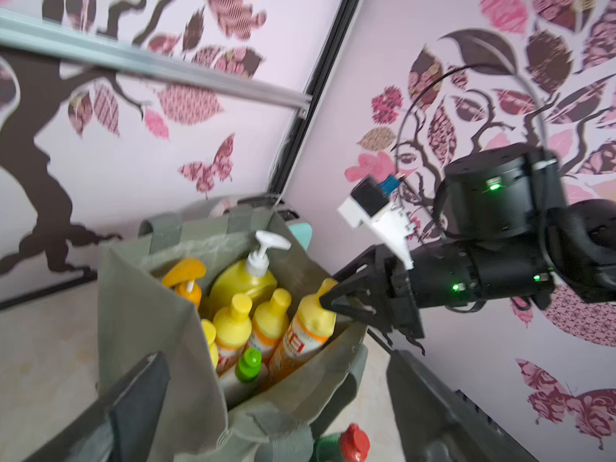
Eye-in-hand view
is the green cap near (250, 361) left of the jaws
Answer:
Yes.
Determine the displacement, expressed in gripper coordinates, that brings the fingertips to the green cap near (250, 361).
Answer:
Left 0.032 m, down 0.209 m, forward 0.156 m.
